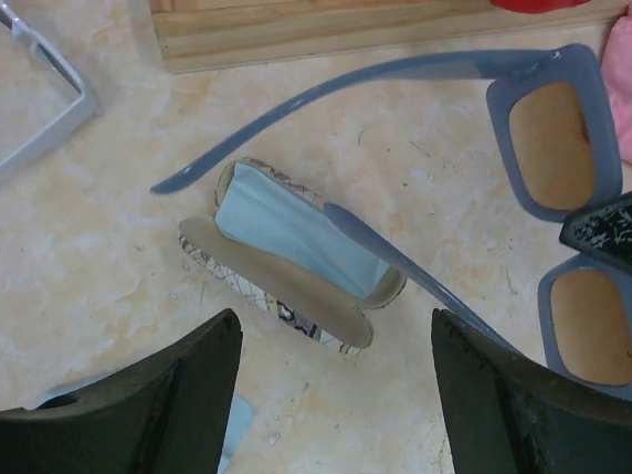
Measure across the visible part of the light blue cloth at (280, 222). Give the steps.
Physical size ~ 13.6 cm
Endpoints: (225, 195), (383, 274)
Apparent size = sqrt((383 - 225)**2 + (274 - 195)**2) = 177 px
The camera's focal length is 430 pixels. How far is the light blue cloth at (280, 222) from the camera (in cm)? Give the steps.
Distance from the camera = focal length * physical size / apparent size = 430 * 13.6 / 177 = 33.0 cm
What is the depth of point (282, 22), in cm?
34.3
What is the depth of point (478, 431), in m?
0.100
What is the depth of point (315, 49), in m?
0.384
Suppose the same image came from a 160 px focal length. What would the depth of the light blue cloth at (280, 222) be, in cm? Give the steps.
Distance from the camera = focal length * physical size / apparent size = 160 * 13.6 / 177 = 12.3 cm
